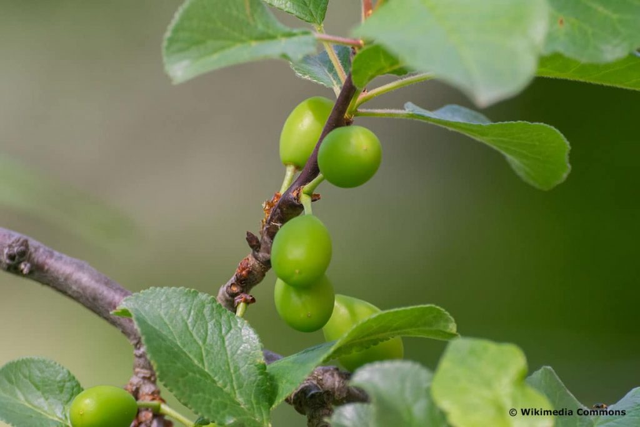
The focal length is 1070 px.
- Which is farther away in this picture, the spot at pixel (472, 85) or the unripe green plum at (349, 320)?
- the unripe green plum at (349, 320)
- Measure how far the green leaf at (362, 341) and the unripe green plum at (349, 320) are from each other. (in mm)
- approximately 42 millimetres
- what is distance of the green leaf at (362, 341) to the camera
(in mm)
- approximately 303 millimetres
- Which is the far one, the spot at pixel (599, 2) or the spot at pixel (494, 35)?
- the spot at pixel (599, 2)
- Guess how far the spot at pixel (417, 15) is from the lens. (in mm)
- approximately 241 millimetres
